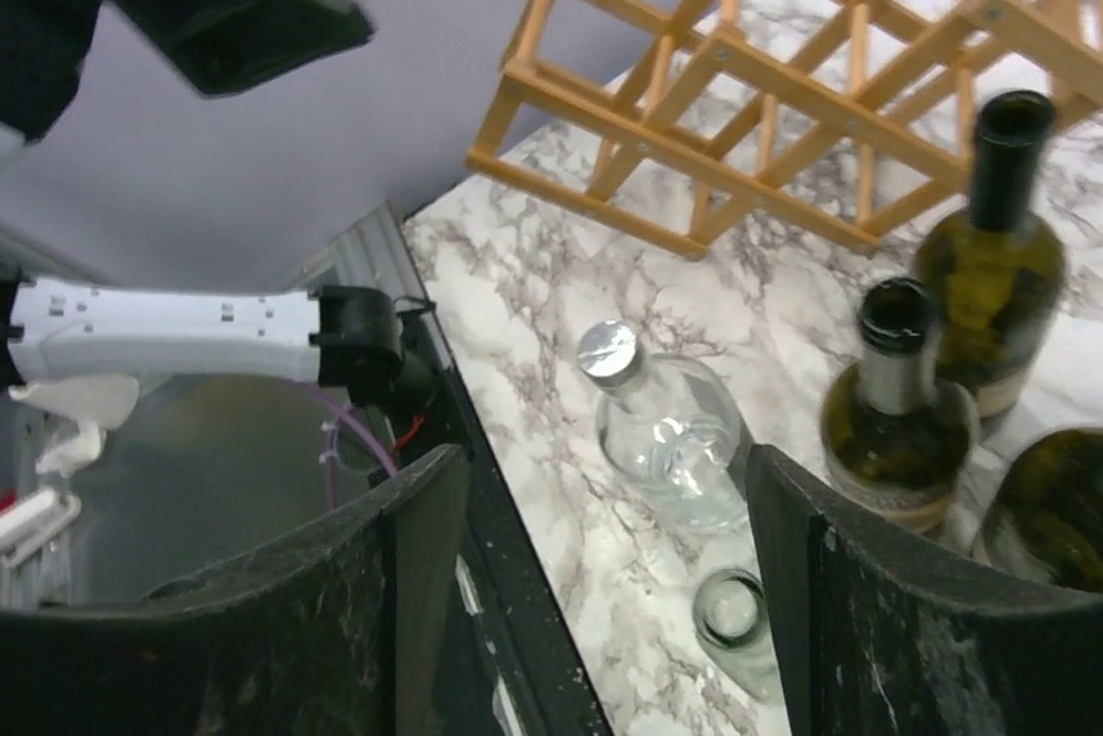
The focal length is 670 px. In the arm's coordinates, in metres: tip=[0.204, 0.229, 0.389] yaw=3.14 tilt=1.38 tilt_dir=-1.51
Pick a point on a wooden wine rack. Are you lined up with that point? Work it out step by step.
Wooden wine rack: pixel (1033, 29)
Spot straight below the gripper: (797, 641)
Error right in the picture ≈ 0.189 m
Error up in the picture ≈ 0.283 m
Picture right, in the arm's axes = (cos(yaw), sin(yaw)) = (cos(3.14), sin(3.14)) = (-1.000, 0.002)
Picture up, in the arm's axes = (-sin(yaw), cos(yaw)) = (-0.002, -1.000)
Move = error right · picture right + error up · picture up = 0.189 · (-1.000, 0.002) + 0.283 · (-0.002, -1.000) = (-0.190, -0.283) m
Goal = tip + move = (0.204, 0.229) + (-0.190, -0.283) = (0.014, -0.054) m
Length of the move = √((-0.190)² + (-0.283)²) = 0.341 m
Lined up (within 0.02 m)? 0.341 ≥ 0.02, so no
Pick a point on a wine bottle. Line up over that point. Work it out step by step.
Wine bottle: pixel (988, 261)
Spot straight below the gripper: (797, 641)
Error right in the picture ≈ 0.131 m
Error up in the picture ≈ 0.138 m
Picture right, in the arm's axes = (cos(yaw), sin(yaw)) = (cos(3.14), sin(3.14)) = (-1.000, 0.002)
Picture up, in the arm's axes = (-sin(yaw), cos(yaw)) = (-0.002, -1.000)
Move = error right · picture right + error up · picture up = 0.131 · (-1.000, 0.002) + 0.138 · (-0.002, -1.000) = (-0.131, -0.138) m
Goal = tip + move = (0.204, 0.229) + (-0.131, -0.138) = (0.073, 0.091) m
Length of the move = √((-0.131)² + (-0.138)²) = 0.190 m
Already lined up (within 0.02 m)? 0.190 ≥ 0.02, so no
